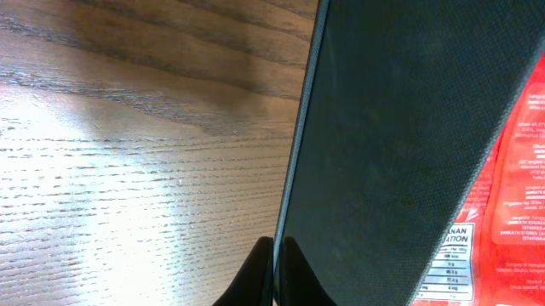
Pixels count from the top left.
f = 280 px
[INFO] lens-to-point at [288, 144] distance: 14.5 cm
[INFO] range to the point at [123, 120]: 10.3 cm
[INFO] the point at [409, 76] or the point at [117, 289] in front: the point at [409, 76]
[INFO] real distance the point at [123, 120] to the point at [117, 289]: 8.9 cm
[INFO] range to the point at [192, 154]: 12.2 cm
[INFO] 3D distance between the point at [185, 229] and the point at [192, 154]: 4.2 cm
